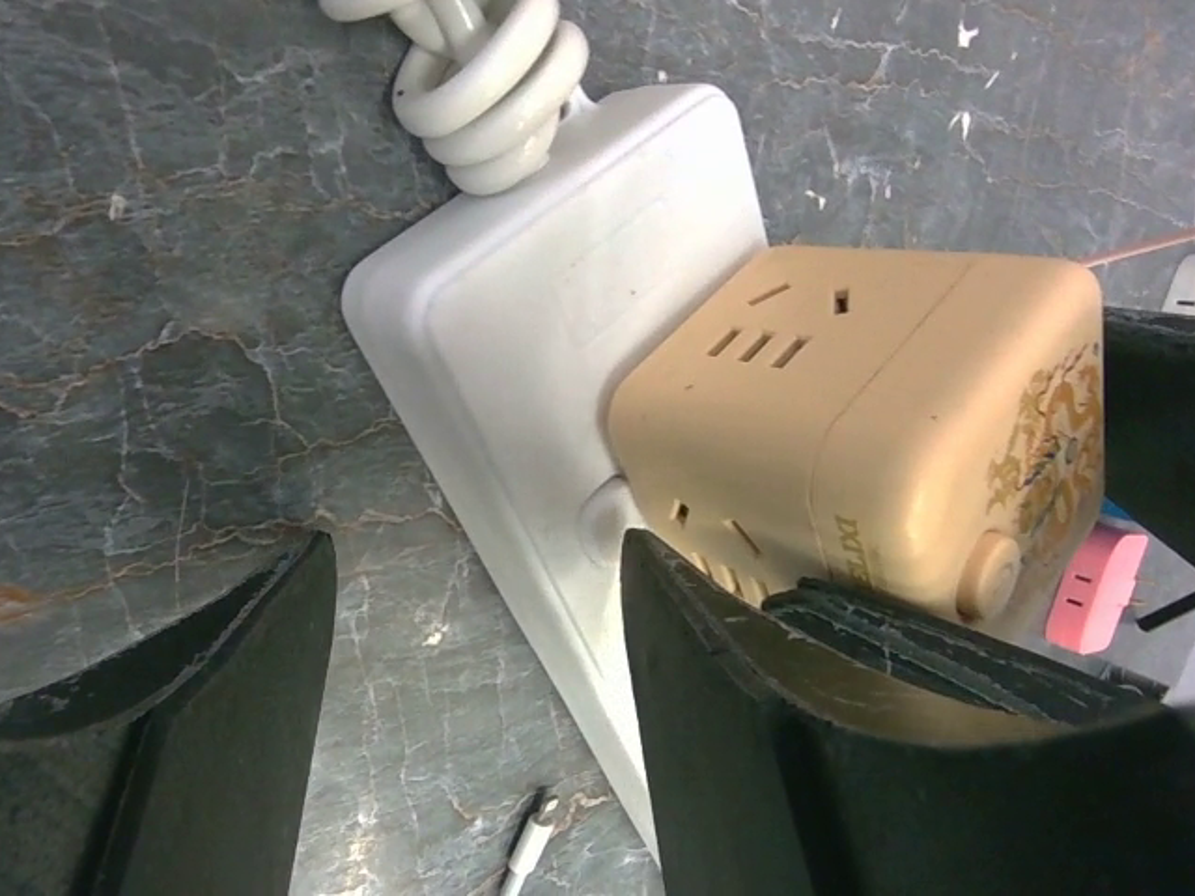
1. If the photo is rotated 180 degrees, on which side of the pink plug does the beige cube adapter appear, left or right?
Right.
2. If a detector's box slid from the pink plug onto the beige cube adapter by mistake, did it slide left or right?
Left.
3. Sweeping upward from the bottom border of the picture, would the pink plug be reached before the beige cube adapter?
Yes.
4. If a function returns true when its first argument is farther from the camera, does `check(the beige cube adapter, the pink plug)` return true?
No.
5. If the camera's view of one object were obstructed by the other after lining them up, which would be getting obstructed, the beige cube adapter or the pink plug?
The pink plug.
